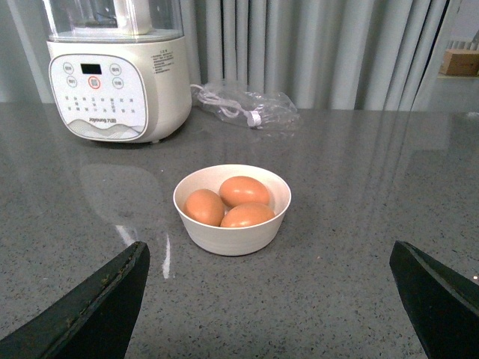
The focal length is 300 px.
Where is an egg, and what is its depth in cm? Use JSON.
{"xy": [251, 213], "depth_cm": 27.6}
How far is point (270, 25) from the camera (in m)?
0.623
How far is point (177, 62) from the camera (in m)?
0.489
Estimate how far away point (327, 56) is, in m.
0.673
